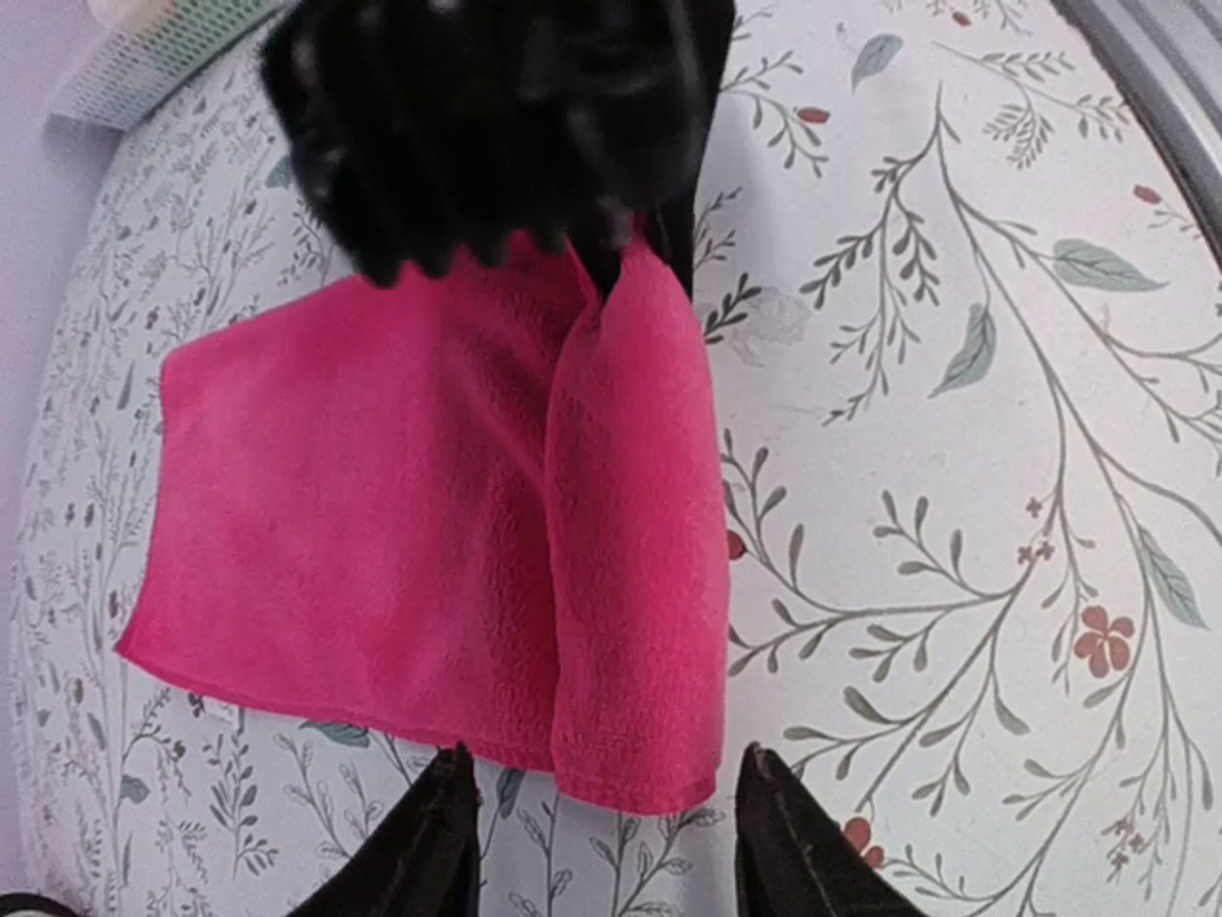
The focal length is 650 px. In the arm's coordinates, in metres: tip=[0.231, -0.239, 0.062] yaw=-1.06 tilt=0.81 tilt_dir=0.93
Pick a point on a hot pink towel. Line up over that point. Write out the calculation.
Hot pink towel: at (440, 530)
Spot straight below the gripper: (670, 747)
Error right in the image ≈ -0.076 m
Error up in the image ≈ 0.052 m
Image right, in the arm's axes = (cos(yaw), sin(yaw)) = (cos(-1.06), sin(-1.06)) = (0.489, -0.872)
Image up, in the arm's axes = (-sin(yaw), cos(yaw)) = (0.872, 0.489)
Move = error right × image right + error up × image up = -0.076 × (0.489, -0.872) + 0.052 × (0.872, 0.489) = (0.008, 0.092) m
New position = tip + move = (0.231, -0.239) + (0.008, 0.092) = (0.239, -0.147) m
Distance to move = √(0.008² + 0.092²) = 0.092 m
Lined up before the move (within 0.02 m)? 0.092 ≥ 0.02, so no
